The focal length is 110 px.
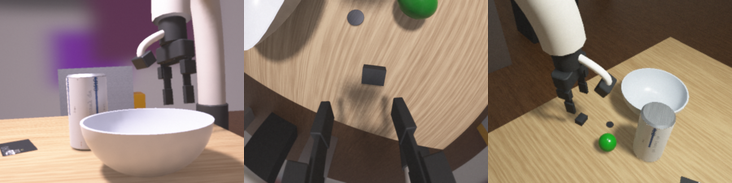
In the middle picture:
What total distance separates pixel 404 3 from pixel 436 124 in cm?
19.9

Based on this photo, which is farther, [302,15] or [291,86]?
[291,86]

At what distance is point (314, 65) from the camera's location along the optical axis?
137mm

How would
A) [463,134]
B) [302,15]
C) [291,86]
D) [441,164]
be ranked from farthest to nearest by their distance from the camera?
[463,134] → [291,86] → [302,15] → [441,164]

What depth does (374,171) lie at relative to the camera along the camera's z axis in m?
2.152

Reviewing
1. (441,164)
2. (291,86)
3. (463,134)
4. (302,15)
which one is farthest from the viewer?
(463,134)

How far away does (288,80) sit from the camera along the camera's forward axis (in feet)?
0.501

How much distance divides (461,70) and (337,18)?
18.0 centimetres

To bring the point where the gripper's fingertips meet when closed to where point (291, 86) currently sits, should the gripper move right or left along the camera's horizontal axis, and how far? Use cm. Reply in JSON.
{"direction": "left", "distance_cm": 12.1}

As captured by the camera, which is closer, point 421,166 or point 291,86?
point 421,166

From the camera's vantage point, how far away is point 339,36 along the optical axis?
4.60 inches

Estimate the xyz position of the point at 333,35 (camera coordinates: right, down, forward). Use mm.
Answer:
(-38, -65, 116)

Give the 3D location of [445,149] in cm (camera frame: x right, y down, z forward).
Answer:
(157.1, 114.4, 161.0)

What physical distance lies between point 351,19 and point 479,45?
185mm

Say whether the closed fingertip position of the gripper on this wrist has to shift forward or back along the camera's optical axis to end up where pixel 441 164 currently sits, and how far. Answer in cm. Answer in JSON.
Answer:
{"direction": "back", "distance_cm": 5.8}

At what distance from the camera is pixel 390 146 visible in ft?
5.039

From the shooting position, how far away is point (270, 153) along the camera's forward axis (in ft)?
3.093

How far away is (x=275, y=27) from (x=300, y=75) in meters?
0.091

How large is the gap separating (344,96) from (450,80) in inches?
6.24

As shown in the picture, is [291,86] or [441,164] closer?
[441,164]

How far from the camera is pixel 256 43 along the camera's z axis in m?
0.062

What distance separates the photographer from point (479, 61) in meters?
0.107

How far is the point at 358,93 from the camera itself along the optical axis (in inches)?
6.07

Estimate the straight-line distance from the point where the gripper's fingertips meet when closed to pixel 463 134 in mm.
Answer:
2285

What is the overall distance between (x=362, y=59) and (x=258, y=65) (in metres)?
0.201

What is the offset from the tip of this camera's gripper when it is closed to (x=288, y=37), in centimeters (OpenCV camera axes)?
(-10.3, -9.0, 2.0)

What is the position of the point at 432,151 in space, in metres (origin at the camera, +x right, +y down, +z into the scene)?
(1.224, 1.111, 1.623)
